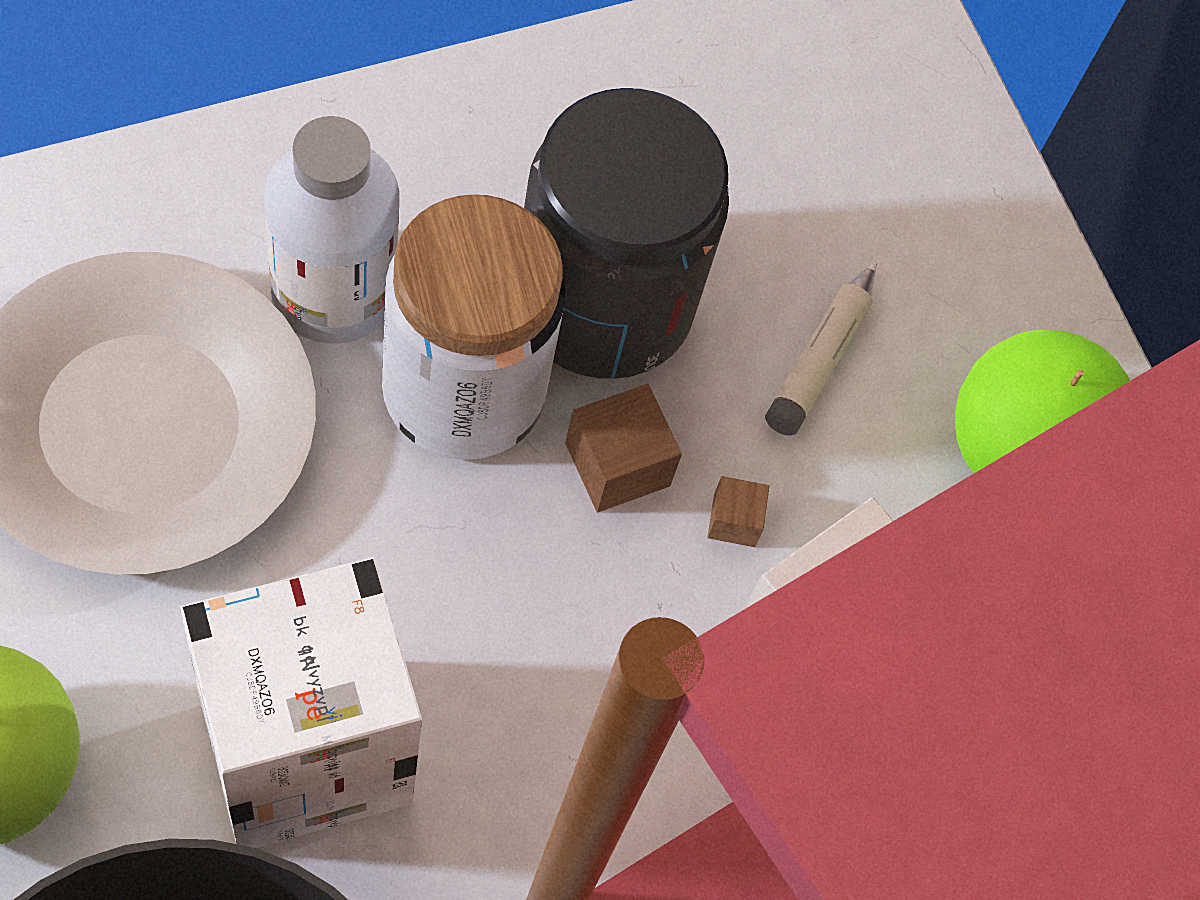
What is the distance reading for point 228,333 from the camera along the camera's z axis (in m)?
0.880

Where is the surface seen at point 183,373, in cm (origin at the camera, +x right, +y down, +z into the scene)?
(-17.6, -3.2, 87.8)

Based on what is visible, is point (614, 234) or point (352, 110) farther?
point (352, 110)

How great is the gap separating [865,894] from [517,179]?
0.514 metres

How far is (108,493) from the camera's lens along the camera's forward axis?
2.796 ft

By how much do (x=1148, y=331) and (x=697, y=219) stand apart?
0.558 meters

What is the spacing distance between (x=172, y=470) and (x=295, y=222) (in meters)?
0.120

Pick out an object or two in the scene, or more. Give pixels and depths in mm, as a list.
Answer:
- jar (629, 225): 804 mm
- marker (821, 354): 902 mm

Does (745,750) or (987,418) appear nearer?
(745,750)

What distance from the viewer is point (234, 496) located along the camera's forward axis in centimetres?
85.0

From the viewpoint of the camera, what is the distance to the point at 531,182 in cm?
82.9

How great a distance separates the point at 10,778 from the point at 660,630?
13.11 inches

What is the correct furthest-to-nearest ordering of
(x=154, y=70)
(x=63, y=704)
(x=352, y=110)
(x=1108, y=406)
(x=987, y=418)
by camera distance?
(x=154, y=70) > (x=352, y=110) > (x=987, y=418) > (x=63, y=704) > (x=1108, y=406)

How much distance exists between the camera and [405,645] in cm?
84.4

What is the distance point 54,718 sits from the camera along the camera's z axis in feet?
2.490

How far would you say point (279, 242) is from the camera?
834 mm

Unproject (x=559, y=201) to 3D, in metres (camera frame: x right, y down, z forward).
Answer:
(-0.016, -0.096, 0.805)

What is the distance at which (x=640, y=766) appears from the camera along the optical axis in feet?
1.831
